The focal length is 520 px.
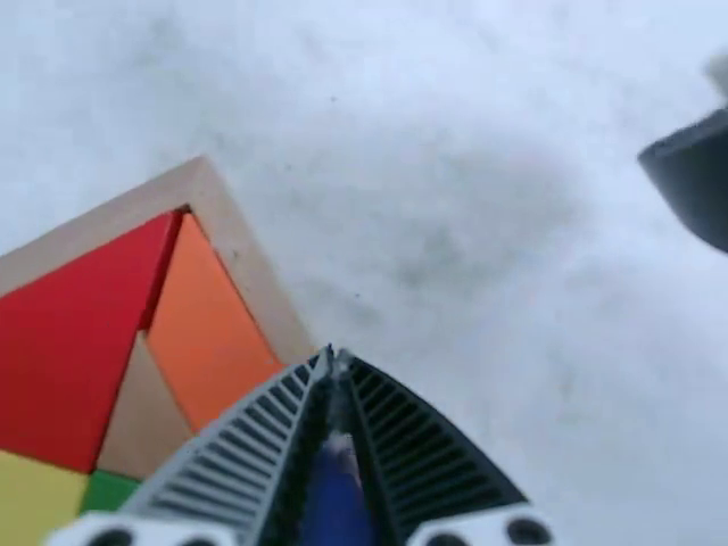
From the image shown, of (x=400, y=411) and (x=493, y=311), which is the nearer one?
(x=400, y=411)

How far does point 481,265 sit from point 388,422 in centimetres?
4.8

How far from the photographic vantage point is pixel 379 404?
10.8cm

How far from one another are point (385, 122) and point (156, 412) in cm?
8.9

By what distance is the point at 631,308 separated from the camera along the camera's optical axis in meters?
0.128

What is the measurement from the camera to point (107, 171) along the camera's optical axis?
129 millimetres

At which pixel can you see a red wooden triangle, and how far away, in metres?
(79, 340), 0.122 metres

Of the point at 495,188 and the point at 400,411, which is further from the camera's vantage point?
the point at 495,188

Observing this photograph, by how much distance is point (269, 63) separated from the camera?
13.0 centimetres

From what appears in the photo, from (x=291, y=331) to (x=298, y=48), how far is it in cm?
7.1

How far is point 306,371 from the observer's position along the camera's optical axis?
11.6 cm

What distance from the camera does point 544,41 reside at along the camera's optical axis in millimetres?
130

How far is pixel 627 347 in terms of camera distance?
0.128 meters

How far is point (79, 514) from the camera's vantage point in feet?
0.383

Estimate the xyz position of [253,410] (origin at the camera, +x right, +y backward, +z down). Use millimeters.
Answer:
(-20, -103, 29)

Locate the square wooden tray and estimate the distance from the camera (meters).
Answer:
(245,262), 0.126 meters

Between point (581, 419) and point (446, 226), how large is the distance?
5.7 cm

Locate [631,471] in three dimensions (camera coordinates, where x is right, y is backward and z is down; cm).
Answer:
(6.8, -12.7, 5.0)
